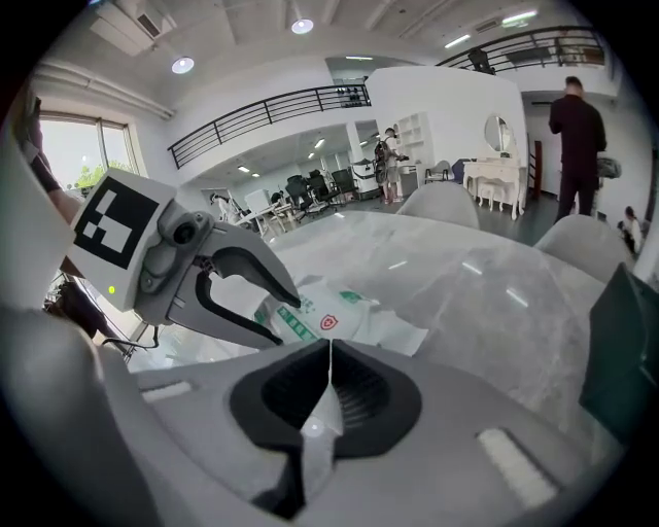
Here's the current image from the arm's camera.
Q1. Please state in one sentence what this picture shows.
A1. The picture shows a wide-angle view from a gripper over a marble-patterned table in an open office, with another gripper bearing a black-and-white marker reaching towards a white and green package.

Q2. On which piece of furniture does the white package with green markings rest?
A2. On the marble-patterned table.

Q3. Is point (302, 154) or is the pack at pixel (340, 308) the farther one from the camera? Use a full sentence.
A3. Of point (302, 154) and the pack at pixel (340, 308), the more remote from the camera is point (302, 154).

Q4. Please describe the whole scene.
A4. A grey gripper with black jaws is in the foreground, and a second gripper carrying a black-and-white square marker is to the left, near a white and green package on a light marble-patterned table. Beyond the table are grey chairs, a white dressing table with a mirror, and several people, including one in dark clothing standing with their back to the camera. The room is a bright, white-walled interior with office chairs at the back and an upper level bordered by black railings.

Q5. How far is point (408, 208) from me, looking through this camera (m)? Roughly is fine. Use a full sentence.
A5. Point (408, 208) has a depth from the camera of 0.6 meters.

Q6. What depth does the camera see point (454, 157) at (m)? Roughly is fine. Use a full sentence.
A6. The camera is separated from point (454, 157) by 2.3 meters.

